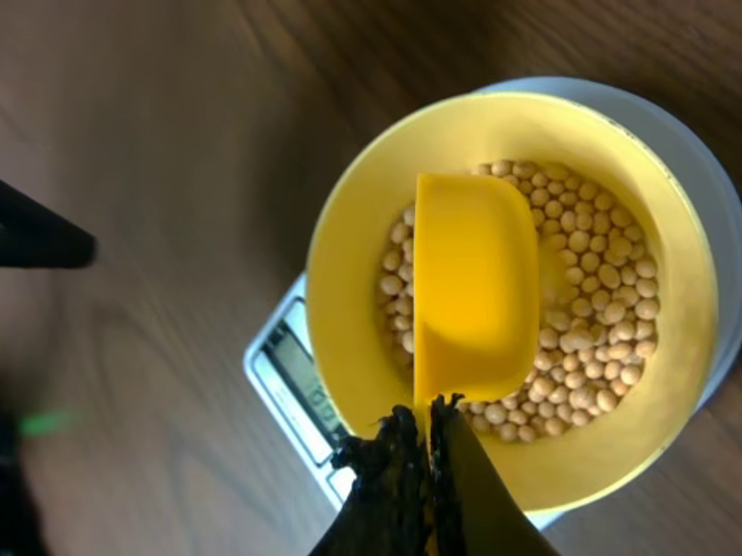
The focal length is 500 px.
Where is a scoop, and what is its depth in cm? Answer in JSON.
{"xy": [473, 295], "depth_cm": 12.0}
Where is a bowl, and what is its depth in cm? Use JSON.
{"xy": [680, 310], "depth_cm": 14.1}
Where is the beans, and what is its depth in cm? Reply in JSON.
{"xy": [592, 310], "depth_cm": 16.1}
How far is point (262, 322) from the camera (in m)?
0.283
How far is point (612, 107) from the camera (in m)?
0.170
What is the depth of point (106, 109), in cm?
35.1
